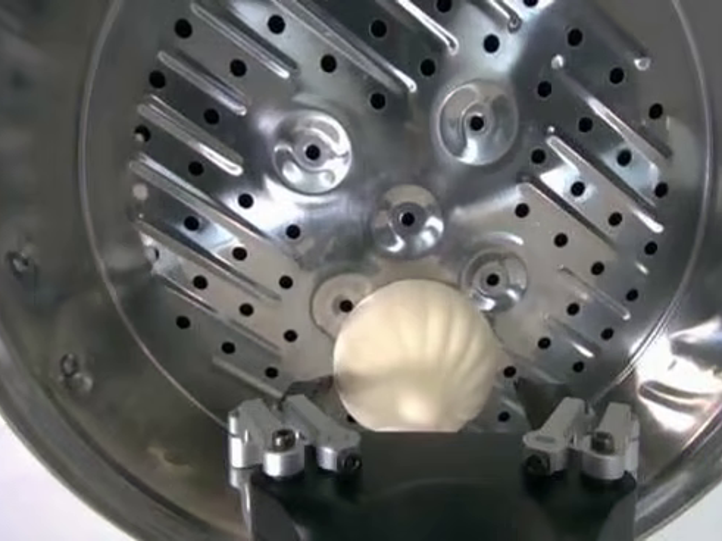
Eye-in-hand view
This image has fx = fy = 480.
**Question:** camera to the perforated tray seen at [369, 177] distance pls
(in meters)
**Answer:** ~0.213 m

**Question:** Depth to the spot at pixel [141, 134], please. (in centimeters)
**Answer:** ~21.1 cm

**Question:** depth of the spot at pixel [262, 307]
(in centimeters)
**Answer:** ~23.6 cm

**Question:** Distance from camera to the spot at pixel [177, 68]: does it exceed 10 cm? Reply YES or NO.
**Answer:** YES

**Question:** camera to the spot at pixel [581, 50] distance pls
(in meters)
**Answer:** ~0.193 m

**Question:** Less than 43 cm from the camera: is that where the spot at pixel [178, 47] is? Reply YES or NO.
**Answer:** YES

